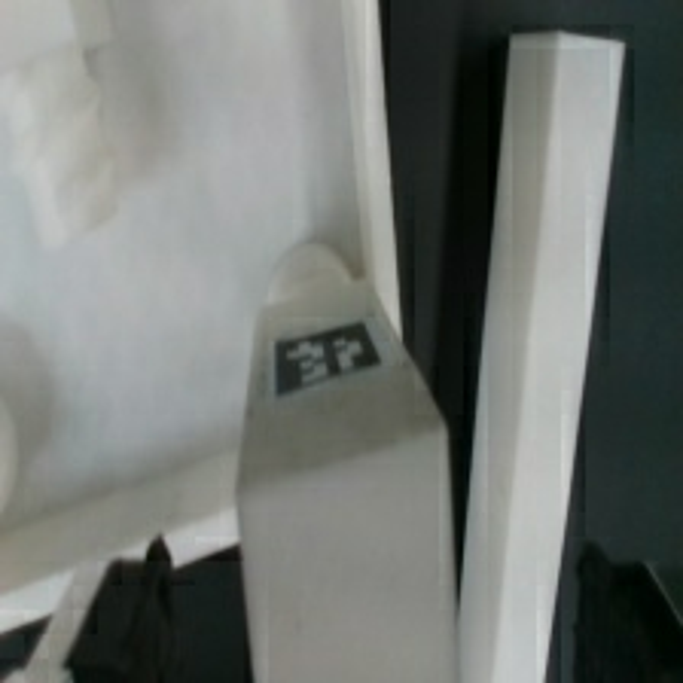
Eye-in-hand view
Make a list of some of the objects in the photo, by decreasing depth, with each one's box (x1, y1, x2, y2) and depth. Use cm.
- white round object: [268, 244, 351, 305], 15.8 cm
- white round object: [0, 399, 18, 515], 15.3 cm
- white tray: [0, 0, 399, 631], 15.0 cm
- long white bar: [460, 34, 622, 683], 13.4 cm
- crumpled white object: [3, 43, 116, 247], 12.3 cm
- white rectangular box: [238, 284, 457, 683], 6.7 cm

